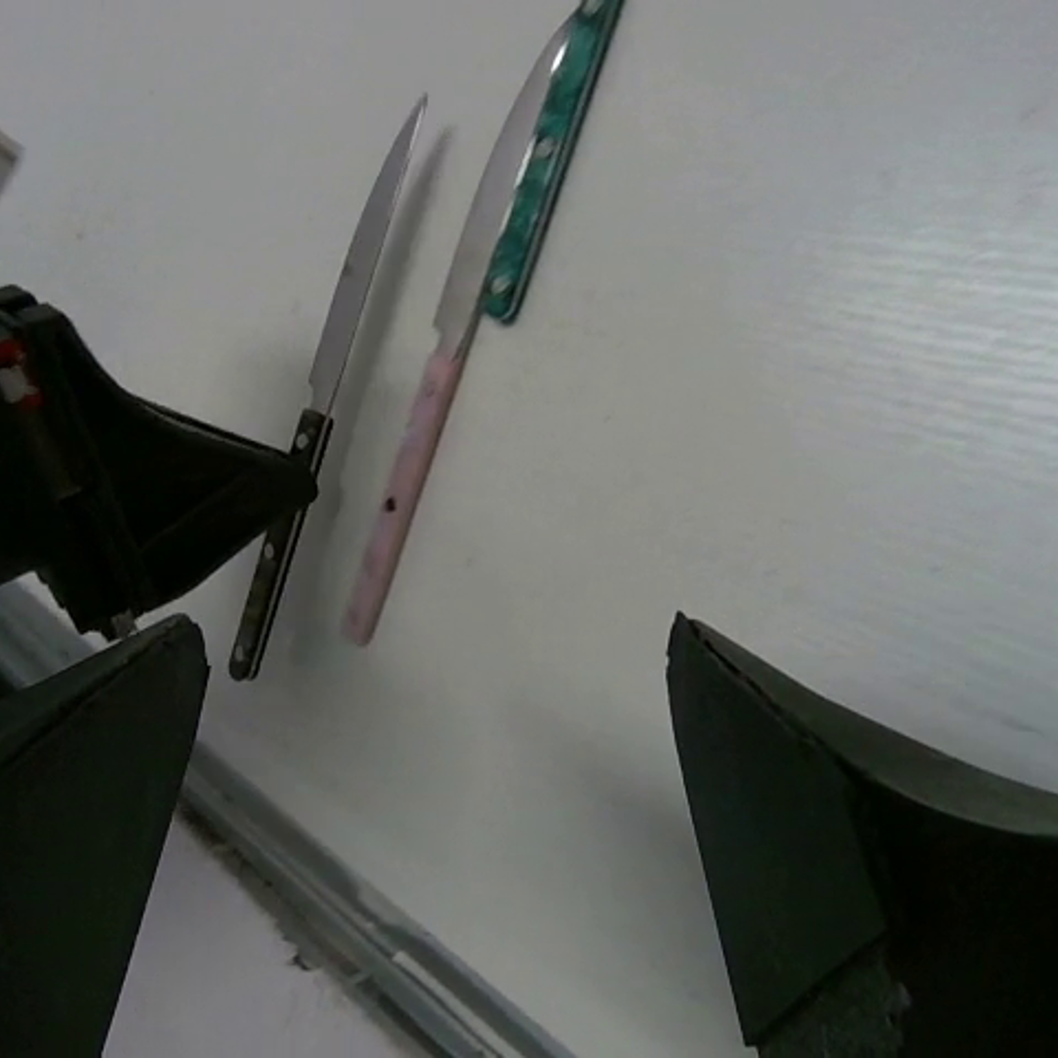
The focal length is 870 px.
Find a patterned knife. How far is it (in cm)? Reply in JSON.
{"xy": [463, 296], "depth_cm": 30.8}
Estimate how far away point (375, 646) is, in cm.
33.4
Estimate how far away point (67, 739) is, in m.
0.098
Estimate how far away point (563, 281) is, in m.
0.288
